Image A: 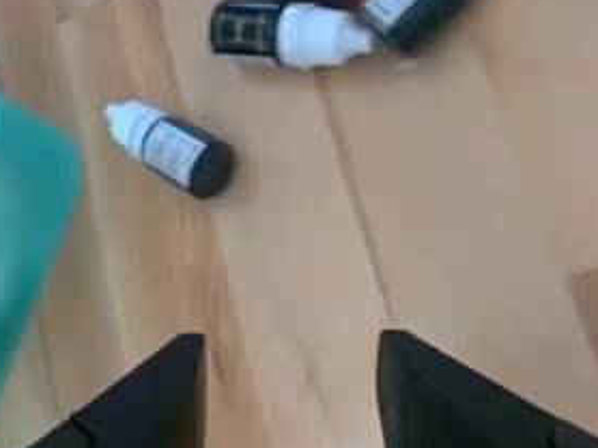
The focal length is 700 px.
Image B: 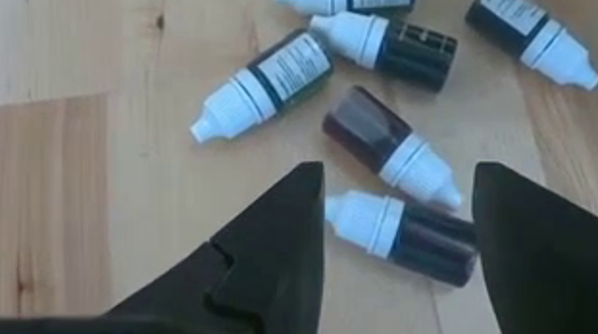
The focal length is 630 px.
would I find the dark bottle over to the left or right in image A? Left.
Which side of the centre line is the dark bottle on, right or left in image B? Right.
